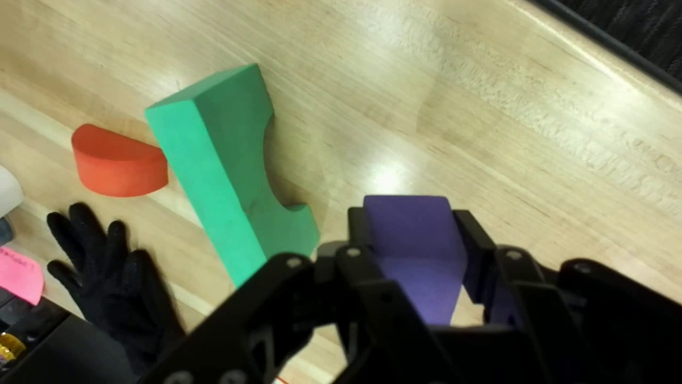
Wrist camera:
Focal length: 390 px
Prompt: How far does the purple rectangular block at column 419, row 261 lie from the point of view of this shot?
Response: Around 14.1 centimeters

Prompt: i need the depth for the surface at column 537, row 228
Response: Around 27.5 centimeters

Prompt: Please report the distance between the lens and the surface at column 436, row 146.
Response: Around 26.3 centimeters

Prompt: Between the surface at column 234, row 157 and the surface at column 181, row 322, which is at greater depth?
Response: The surface at column 181, row 322

Prompt: How much distance separates the camera from the surface at column 455, row 270?
Response: Around 14.2 centimeters

Prompt: How far off is the surface at column 360, row 32 from whoever took this picture?
Response: Around 23.7 centimeters

Prompt: Checking: how far is the surface at column 63, row 28 from my camera right now?
Response: Around 29.8 centimeters

Prompt: what's the real distance the purple rectangular block at column 419, row 261 to the surface at column 360, row 32
Response: Around 15.6 centimeters

